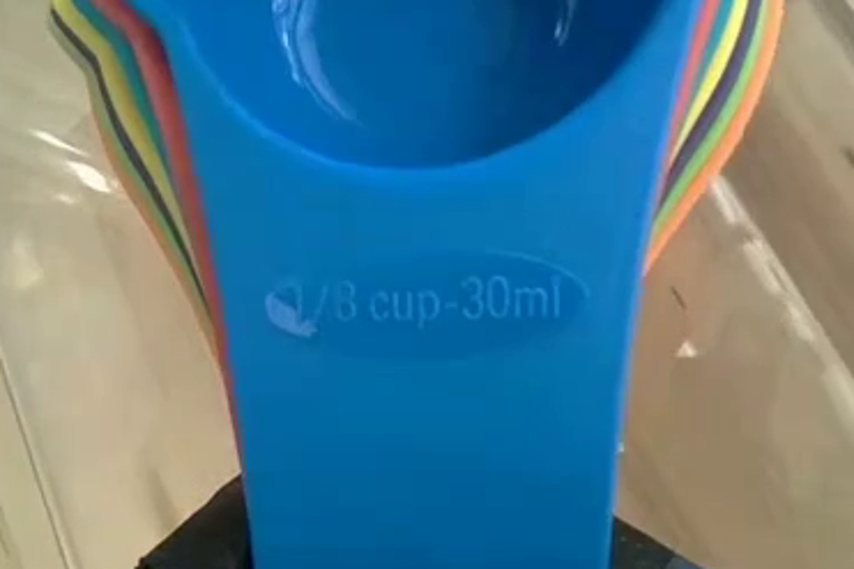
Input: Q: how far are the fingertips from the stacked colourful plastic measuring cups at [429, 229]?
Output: about 5.4 cm
